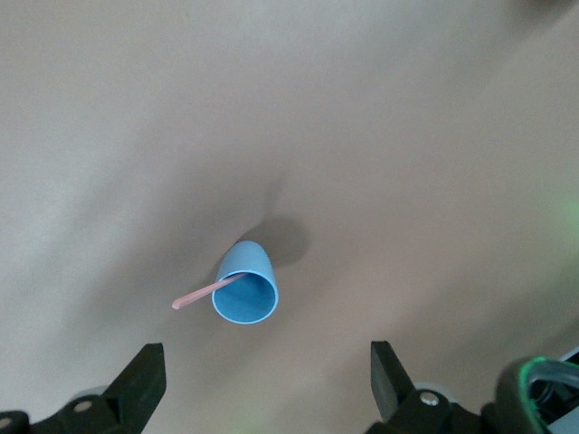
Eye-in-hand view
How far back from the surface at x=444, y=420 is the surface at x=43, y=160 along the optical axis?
335 millimetres
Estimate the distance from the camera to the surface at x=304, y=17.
402 millimetres
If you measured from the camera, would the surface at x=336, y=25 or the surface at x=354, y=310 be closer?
The surface at x=336, y=25
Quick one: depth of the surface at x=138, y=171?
448 millimetres
